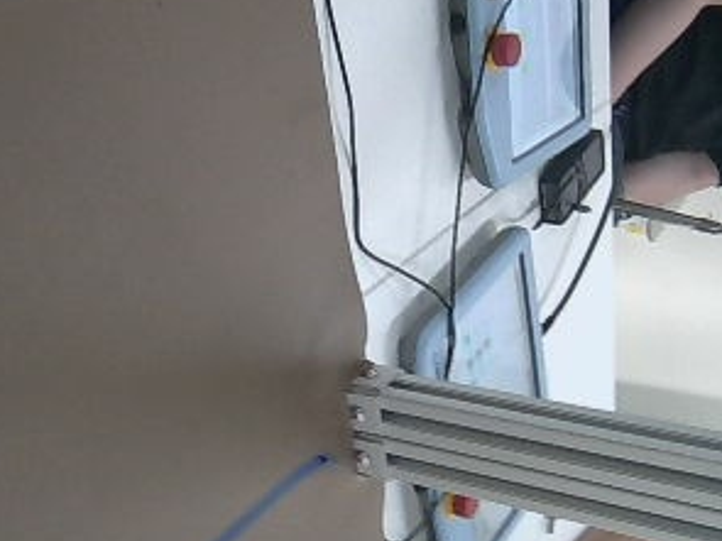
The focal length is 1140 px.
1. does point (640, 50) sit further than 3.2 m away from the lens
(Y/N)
N
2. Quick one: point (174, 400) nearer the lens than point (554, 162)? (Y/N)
Y
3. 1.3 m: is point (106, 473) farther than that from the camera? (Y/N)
N
